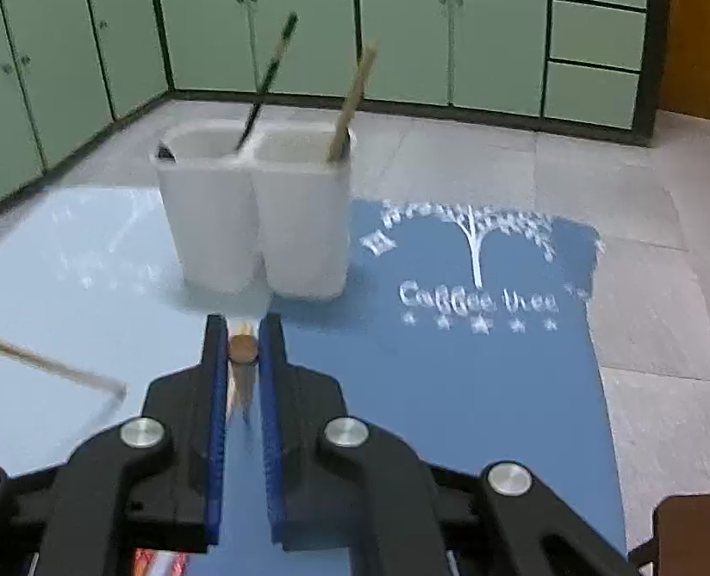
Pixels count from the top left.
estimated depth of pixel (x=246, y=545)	10.6 in
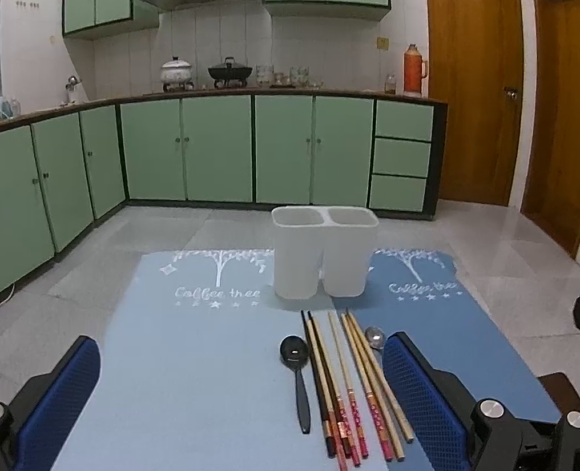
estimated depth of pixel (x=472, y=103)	91.8 in
